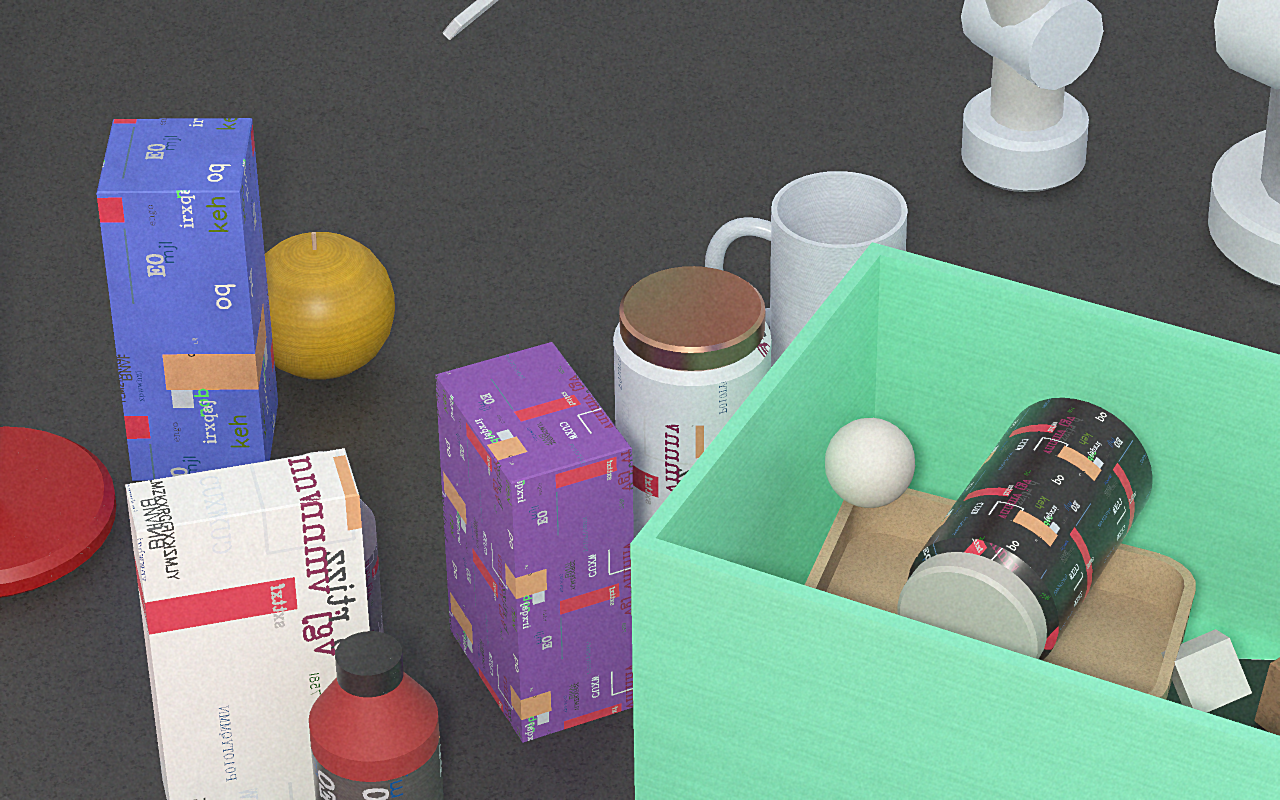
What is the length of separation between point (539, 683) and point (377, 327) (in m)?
0.298

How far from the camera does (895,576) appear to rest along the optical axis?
1.717m

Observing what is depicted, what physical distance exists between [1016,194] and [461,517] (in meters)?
0.517

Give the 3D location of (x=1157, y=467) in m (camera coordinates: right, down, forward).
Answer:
(0.253, 0.033, 1.770)

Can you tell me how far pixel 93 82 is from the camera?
7.313 ft

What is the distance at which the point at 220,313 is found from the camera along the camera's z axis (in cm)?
184.7

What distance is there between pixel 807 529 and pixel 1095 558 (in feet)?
0.606

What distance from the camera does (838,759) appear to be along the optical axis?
1617 millimetres

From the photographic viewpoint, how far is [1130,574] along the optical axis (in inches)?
67.75

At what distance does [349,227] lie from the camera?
210.0cm

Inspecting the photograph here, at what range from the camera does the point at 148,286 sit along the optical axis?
72.33 inches

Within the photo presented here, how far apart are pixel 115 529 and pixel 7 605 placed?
0.077 meters

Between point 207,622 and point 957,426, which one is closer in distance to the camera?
point 207,622

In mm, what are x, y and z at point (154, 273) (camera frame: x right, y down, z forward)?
(-246, -64, 1832)

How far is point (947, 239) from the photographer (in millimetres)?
2083

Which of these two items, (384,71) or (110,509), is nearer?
(110,509)
